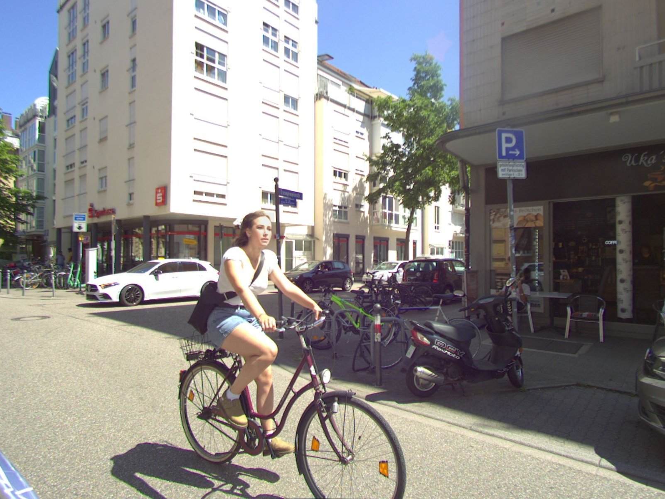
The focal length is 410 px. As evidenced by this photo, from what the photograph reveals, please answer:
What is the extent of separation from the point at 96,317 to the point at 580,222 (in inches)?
430

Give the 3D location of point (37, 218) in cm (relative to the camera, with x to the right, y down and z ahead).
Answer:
(-2887, -299, 3964)

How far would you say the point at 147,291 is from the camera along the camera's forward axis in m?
12.3

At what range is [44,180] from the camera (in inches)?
1583

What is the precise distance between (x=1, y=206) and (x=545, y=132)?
36.5m

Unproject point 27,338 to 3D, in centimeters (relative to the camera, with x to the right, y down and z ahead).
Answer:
(-539, 153, 715)

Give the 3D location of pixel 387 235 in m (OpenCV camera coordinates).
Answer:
(4.46, -1.09, 33.82)

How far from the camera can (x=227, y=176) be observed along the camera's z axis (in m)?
19.6

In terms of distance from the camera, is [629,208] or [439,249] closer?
[629,208]

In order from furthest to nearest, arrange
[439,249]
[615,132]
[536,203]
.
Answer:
[439,249]
[536,203]
[615,132]

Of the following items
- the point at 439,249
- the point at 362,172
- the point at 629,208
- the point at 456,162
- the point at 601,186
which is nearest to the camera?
the point at 601,186

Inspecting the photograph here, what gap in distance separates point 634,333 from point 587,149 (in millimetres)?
4238

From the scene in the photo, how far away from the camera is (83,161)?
969 inches

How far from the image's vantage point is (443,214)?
40674 mm

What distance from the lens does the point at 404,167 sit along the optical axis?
27750 mm

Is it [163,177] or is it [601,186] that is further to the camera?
[163,177]

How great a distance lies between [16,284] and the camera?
18.8 meters

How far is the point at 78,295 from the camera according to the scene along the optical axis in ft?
50.9

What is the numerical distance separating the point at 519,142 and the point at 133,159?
1848 centimetres

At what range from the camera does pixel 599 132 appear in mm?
7217

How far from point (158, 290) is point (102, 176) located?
44.5ft

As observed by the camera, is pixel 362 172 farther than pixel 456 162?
Yes

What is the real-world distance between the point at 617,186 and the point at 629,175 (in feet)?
0.82
